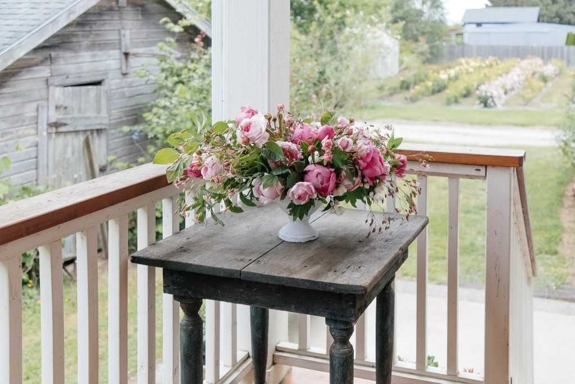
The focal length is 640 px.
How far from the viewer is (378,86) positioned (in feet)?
18.1

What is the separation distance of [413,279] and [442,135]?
4.09 ft

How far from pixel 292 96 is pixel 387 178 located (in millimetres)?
3489

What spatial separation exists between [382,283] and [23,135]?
1.34 meters

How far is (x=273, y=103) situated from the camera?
2021mm

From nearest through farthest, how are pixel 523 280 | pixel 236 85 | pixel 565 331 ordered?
1. pixel 236 85
2. pixel 523 280
3. pixel 565 331

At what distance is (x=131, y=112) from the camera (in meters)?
3.05

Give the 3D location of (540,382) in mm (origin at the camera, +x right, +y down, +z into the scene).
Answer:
(1226, 920, 3107)

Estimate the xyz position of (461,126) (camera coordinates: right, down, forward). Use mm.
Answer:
(1461, -548, 5391)

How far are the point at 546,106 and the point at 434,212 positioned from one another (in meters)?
1.25

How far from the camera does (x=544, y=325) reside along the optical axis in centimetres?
398

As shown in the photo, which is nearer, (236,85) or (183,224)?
(236,85)

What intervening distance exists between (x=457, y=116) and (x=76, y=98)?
3.67 metres

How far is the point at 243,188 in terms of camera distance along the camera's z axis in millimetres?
1414

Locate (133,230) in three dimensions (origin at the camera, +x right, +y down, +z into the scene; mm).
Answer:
(-787, 195, 3275)

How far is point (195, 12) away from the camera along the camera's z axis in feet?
10.9

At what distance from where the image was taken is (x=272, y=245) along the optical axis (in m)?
1.52

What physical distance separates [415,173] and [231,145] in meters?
0.50

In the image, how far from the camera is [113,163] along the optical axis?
290 cm

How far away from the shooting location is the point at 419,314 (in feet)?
6.80

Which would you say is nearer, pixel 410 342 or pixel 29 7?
pixel 29 7

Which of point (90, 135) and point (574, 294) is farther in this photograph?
point (574, 294)

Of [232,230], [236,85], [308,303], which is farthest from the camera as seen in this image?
[236,85]
